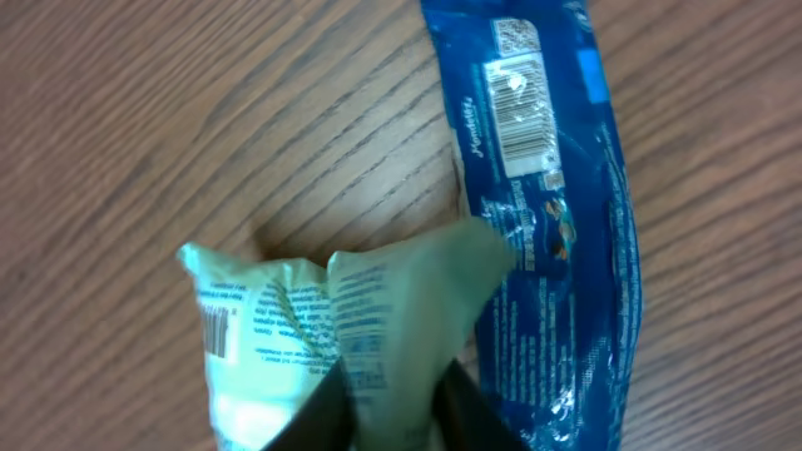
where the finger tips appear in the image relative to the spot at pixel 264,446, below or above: above
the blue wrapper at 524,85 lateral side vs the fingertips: right
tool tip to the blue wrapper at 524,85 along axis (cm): 6.6
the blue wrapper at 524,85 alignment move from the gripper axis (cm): 4.1 to the right; 5.7 up
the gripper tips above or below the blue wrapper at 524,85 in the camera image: below
